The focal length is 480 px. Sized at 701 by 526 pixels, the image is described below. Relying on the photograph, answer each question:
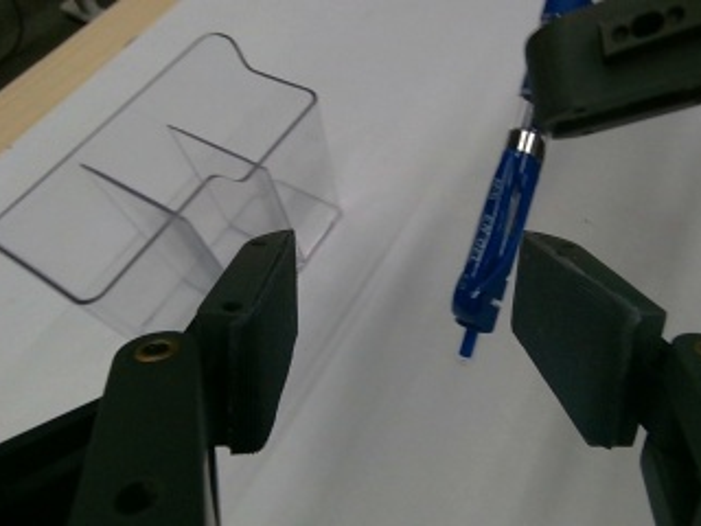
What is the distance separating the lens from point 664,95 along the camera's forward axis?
0.111 meters

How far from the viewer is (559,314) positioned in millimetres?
90

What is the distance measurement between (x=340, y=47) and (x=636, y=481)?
335 mm

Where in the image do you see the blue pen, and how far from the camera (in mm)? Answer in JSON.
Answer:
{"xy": [498, 224], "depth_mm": 129}

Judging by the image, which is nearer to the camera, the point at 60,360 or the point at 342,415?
the point at 342,415

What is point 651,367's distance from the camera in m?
0.073

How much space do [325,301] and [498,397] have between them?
0.329ft

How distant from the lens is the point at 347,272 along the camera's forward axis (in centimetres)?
26.4

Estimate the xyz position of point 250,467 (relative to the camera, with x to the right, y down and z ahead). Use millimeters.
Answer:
(-45, 94, 219)

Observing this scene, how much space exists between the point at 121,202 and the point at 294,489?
0.149 metres

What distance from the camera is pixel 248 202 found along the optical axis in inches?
7.79

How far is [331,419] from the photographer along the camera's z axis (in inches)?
8.86

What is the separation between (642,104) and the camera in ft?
0.375

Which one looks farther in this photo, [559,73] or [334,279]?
[334,279]

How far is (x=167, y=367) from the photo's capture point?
0.068m

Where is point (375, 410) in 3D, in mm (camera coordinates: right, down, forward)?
(12, 70, 224)

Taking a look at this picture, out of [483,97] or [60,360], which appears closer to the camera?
[60,360]

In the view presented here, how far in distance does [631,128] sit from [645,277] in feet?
0.357
